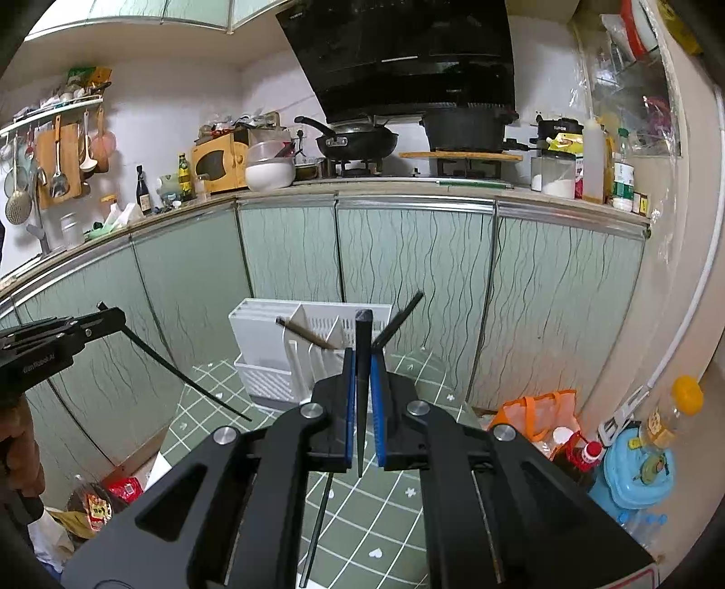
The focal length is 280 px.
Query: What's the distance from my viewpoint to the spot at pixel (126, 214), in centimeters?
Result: 58.4 centimeters
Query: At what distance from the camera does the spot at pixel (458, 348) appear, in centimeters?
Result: 79.1 centimeters
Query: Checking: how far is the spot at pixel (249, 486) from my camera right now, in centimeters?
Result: 6.1 centimeters
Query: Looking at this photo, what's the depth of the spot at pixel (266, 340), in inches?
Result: 15.4 inches
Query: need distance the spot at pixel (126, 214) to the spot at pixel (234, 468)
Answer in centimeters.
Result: 88.3 centimeters
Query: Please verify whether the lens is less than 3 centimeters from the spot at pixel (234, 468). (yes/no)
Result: no
